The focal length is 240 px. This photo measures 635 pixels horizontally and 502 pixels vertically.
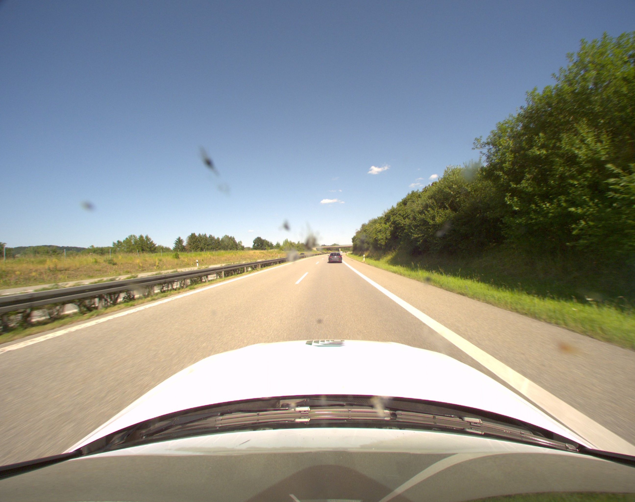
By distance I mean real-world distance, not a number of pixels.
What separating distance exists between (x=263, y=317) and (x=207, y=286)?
617cm

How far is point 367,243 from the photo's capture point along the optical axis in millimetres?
60172

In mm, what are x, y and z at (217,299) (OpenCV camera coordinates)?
(-3317, 1551, 7543)

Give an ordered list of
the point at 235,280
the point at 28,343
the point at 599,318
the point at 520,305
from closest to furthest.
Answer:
the point at 28,343
the point at 599,318
the point at 520,305
the point at 235,280

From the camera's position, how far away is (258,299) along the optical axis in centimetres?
761

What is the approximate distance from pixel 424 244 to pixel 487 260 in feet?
26.1

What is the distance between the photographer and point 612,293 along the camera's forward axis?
6994mm

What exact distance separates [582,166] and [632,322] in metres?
5.85

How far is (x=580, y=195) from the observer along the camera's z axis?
7.79 m

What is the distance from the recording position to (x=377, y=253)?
42351 millimetres

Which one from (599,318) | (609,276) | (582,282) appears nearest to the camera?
(599,318)

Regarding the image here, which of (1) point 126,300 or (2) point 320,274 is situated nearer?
(1) point 126,300

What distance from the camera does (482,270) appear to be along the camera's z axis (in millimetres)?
13195

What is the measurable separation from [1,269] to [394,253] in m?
38.7

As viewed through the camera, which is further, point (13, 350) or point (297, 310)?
point (297, 310)

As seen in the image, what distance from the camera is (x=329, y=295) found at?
8.22 m

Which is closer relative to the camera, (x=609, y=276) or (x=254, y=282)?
(x=609, y=276)

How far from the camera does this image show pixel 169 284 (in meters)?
9.54

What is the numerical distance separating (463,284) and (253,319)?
813 cm

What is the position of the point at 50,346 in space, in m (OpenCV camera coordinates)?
(-4.43, 1.56, 3.88)

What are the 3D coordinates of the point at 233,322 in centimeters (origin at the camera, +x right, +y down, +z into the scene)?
(-190, 154, 509)

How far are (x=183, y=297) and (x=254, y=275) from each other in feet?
23.9

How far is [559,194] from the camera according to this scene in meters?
8.88
